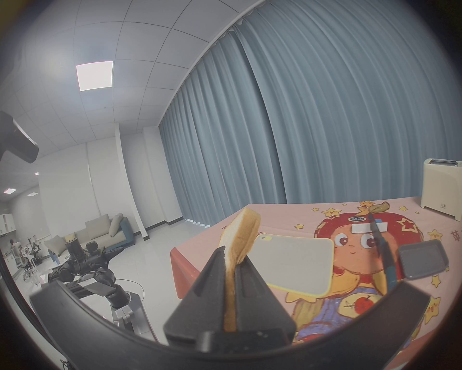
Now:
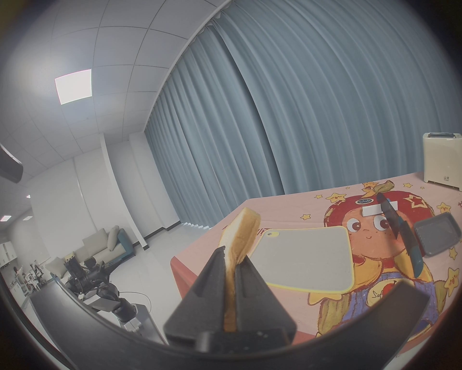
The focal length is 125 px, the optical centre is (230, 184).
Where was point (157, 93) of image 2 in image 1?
[175, 91]
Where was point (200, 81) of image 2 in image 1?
[217, 84]
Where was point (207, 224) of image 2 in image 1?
[208, 223]
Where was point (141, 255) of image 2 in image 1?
[140, 245]
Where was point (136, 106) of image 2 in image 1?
[153, 101]
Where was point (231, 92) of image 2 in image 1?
[246, 99]
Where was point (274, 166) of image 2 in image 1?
[279, 175]
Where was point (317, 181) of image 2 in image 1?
[320, 194]
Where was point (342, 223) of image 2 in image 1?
[330, 236]
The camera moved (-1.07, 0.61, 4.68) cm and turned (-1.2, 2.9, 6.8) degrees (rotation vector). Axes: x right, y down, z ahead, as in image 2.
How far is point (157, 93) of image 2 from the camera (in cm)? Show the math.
Same point in image 1: (175, 91)
Lens distortion: too large to triangulate
Depth by eye ≈ 188.0 cm
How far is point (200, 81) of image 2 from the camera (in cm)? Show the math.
Same point in image 1: (217, 84)
Lens distortion: too large to triangulate
Depth by eye ≈ 125.7 cm
